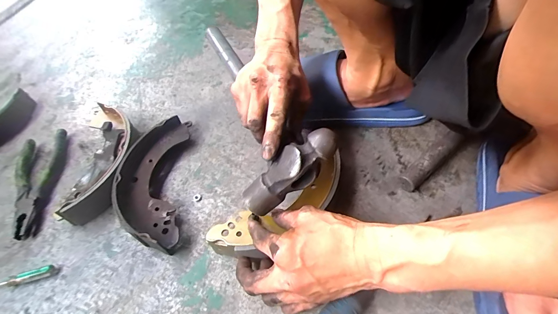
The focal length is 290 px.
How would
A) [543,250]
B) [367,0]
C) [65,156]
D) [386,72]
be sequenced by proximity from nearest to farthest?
[543,250] < [367,0] < [386,72] < [65,156]

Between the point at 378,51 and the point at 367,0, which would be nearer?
the point at 367,0

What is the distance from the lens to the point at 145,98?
0.547 meters

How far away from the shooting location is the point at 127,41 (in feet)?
2.317

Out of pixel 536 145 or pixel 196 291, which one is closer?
pixel 536 145

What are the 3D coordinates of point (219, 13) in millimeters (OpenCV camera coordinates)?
(-146, -355, 725)

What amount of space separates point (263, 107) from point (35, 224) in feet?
1.144

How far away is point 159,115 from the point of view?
521 millimetres

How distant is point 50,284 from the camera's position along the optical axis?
1.143ft

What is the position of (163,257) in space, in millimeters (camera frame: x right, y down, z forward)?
(-142, 124, 361)

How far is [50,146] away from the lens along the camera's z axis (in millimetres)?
497

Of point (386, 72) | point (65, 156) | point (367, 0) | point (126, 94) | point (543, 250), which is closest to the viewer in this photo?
point (543, 250)

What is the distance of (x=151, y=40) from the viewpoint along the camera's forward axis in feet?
2.274

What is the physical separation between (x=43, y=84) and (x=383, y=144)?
2.387ft

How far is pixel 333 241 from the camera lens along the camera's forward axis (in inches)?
10.37

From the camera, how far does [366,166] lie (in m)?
0.416

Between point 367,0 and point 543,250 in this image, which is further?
point 367,0

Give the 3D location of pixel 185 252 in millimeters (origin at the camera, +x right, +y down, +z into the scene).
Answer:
(-116, 119, 364)

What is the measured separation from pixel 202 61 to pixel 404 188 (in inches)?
18.43

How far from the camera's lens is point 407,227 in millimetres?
245

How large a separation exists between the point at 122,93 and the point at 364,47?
46.4 cm

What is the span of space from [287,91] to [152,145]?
0.804 ft

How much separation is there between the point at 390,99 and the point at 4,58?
1.025 m
